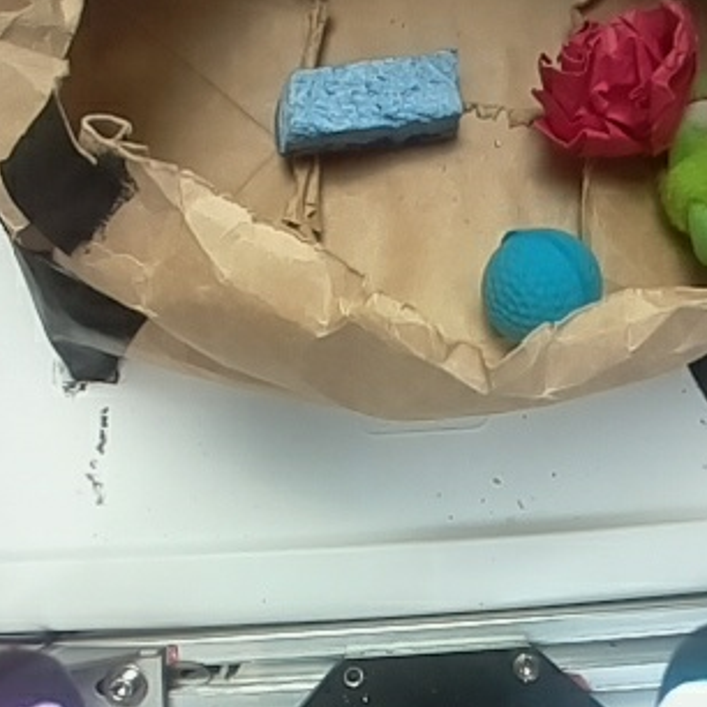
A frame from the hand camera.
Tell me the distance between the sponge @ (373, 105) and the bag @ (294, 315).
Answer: 5.4 inches
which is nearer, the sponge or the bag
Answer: The bag
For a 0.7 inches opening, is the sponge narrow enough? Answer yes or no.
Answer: No
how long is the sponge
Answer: 2.6 inches
